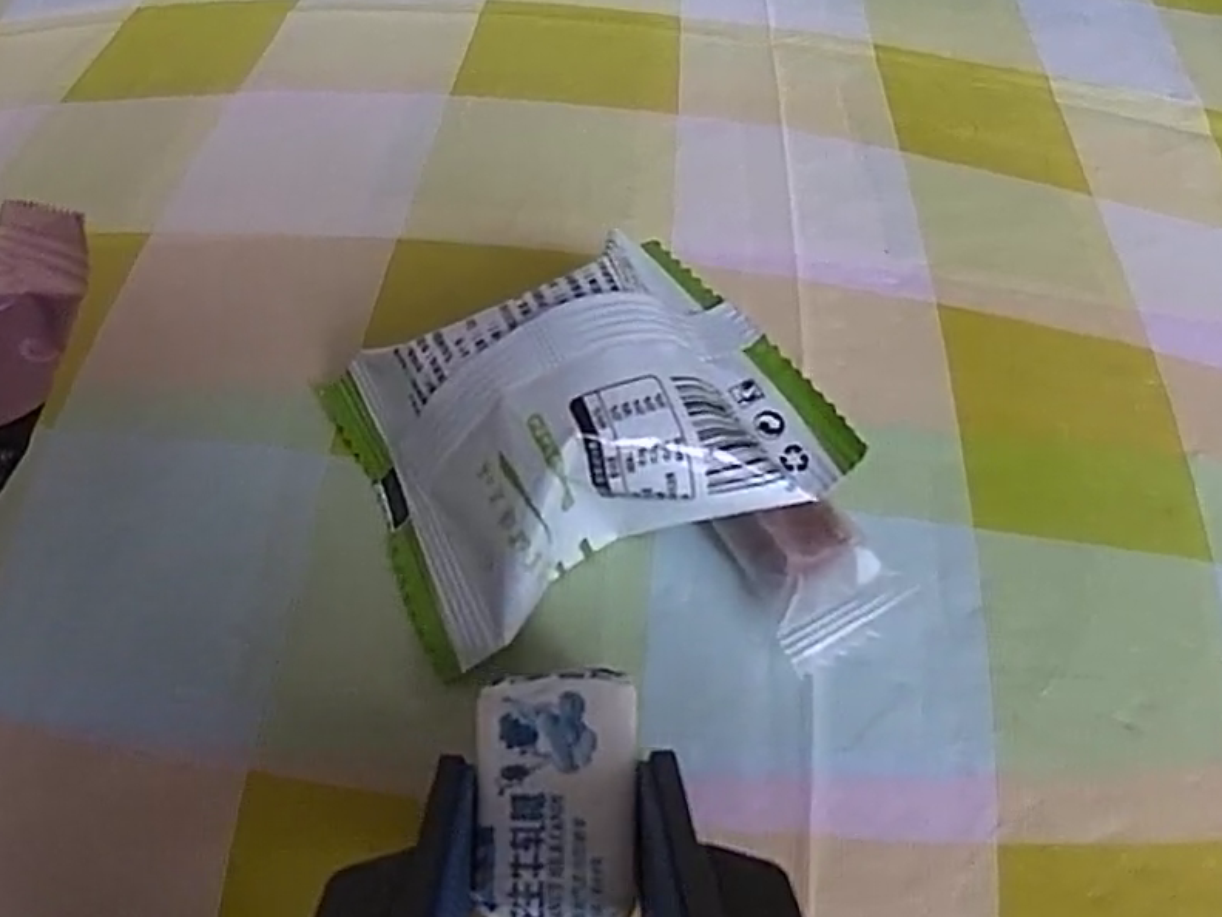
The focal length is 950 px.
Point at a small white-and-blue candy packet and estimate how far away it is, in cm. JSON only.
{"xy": [559, 758], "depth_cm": 11.5}
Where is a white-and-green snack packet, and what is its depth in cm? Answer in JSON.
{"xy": [582, 450], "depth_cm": 12.5}
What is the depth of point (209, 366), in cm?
16.8
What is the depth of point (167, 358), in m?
0.168
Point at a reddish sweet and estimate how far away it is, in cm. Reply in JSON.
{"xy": [806, 558], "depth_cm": 13.7}
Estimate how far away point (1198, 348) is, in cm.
18.2
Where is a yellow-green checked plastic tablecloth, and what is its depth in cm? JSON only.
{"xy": [1029, 156], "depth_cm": 21.2}
